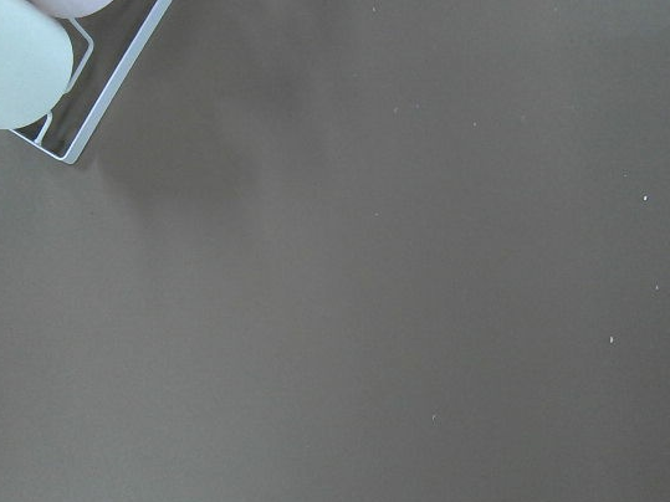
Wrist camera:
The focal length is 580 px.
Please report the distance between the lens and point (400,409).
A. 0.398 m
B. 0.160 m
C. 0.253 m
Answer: A. 0.398 m
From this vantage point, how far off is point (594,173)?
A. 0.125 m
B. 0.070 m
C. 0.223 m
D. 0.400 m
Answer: D. 0.400 m
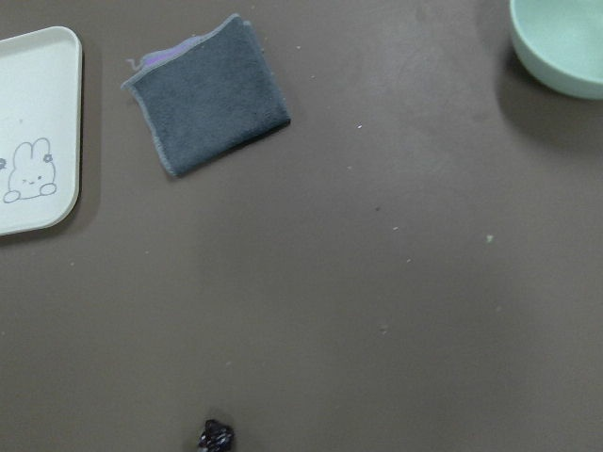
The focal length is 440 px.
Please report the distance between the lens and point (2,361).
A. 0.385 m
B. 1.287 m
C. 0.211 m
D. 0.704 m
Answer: A. 0.385 m
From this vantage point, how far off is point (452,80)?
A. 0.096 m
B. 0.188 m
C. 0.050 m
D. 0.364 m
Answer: D. 0.364 m
